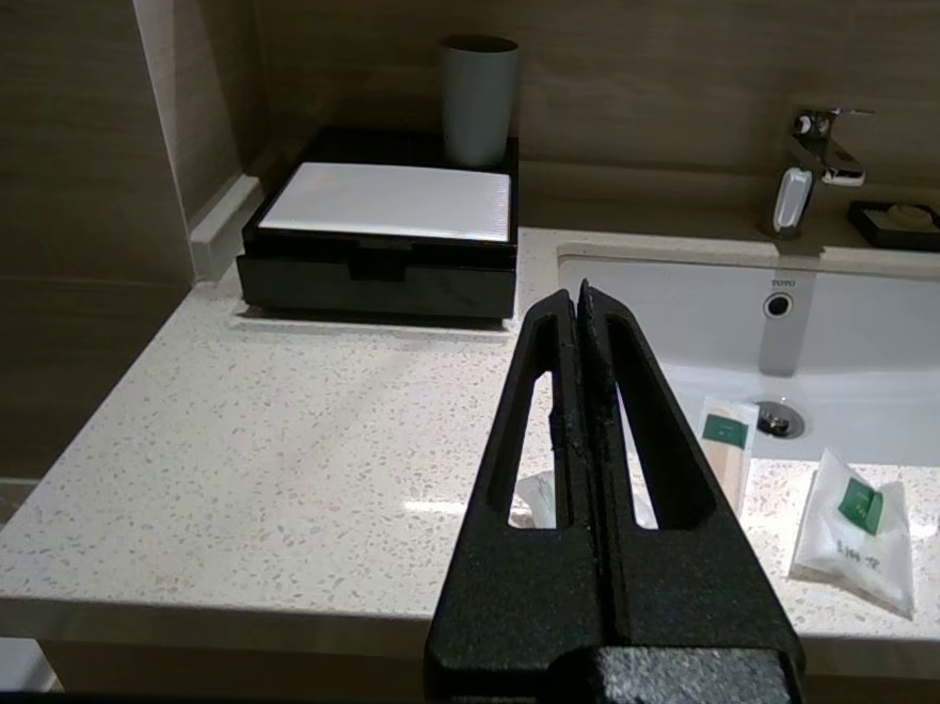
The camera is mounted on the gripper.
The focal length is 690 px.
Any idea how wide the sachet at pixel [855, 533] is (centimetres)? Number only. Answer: 6.3
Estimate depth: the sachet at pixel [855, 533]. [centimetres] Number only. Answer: 38.8
